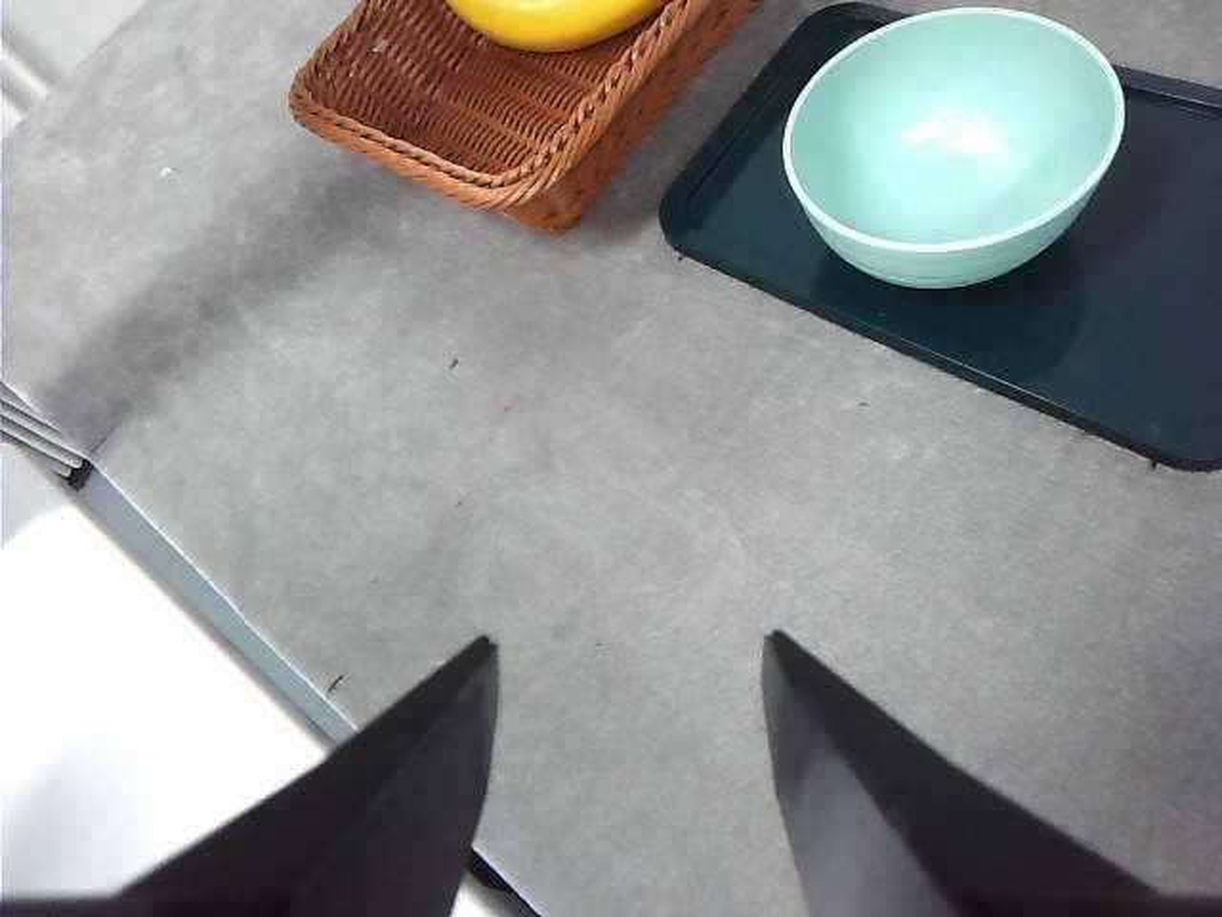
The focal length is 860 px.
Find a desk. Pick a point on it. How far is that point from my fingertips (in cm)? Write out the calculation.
Where the fingertips would meet: at (633, 663), depth ≈ 12.3 cm
Desk: at (573, 514), depth ≈ 36.7 cm
Ahead = object depth − fingertip depth = 36.7 − 12.3 = 24.4 cm
Right of the fingertips ≈ -2.3 cm
Down from the fingertips ≈ -0.4 cm
Straight-line distance = √(ahead² + right² + down²) = √(24.4² + (-2.3)² + (-0.4)²) = 24.5 cm
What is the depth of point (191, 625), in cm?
40.4
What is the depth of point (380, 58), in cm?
48.3
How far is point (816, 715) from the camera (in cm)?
9.5
